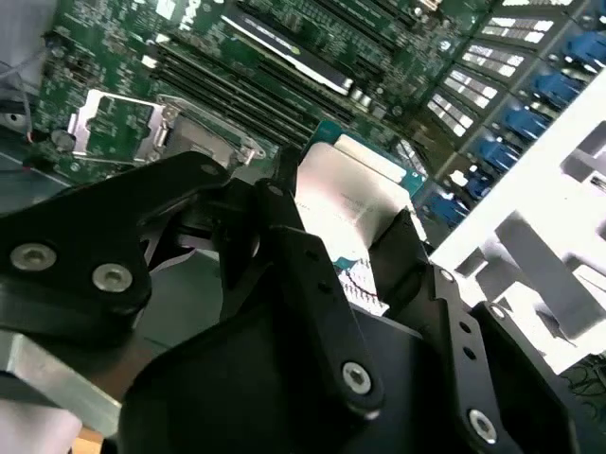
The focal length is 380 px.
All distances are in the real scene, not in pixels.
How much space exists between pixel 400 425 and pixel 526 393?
44 millimetres

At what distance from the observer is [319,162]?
5.55 inches

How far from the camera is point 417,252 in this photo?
0.130m

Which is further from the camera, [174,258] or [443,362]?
[174,258]

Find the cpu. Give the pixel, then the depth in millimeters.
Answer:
[347, 188], 144 millimeters

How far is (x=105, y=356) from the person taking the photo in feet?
0.205

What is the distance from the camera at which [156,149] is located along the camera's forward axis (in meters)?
0.330

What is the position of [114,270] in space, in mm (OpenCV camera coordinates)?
(-34, 8, 68)

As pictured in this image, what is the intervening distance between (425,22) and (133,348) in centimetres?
28.6

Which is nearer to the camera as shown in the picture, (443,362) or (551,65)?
(443,362)

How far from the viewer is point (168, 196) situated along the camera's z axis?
3.64 inches

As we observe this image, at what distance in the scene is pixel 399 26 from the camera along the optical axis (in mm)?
275

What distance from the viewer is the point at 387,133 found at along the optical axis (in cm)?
31.8

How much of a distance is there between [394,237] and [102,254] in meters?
0.105

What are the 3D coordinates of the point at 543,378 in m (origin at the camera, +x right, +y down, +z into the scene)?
(0.059, 0.037, 0.090)

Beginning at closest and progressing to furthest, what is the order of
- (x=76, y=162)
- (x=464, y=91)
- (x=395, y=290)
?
(x=395, y=290)
(x=464, y=91)
(x=76, y=162)

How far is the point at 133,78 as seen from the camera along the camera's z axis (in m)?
0.306

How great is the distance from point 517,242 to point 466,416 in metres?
0.346
